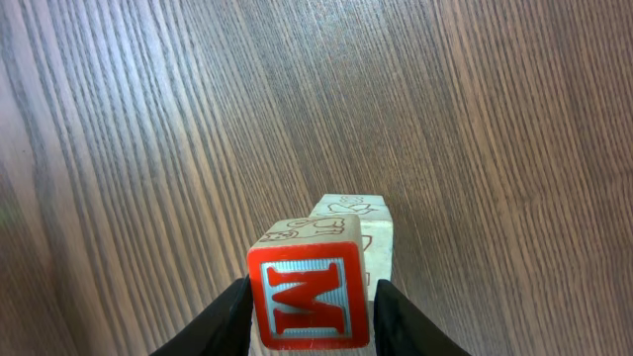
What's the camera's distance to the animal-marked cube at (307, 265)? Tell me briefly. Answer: Around 8.6 centimeters.
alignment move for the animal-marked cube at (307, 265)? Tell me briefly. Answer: 0.1 centimeters to the left and 1.4 centimeters up, roughly.
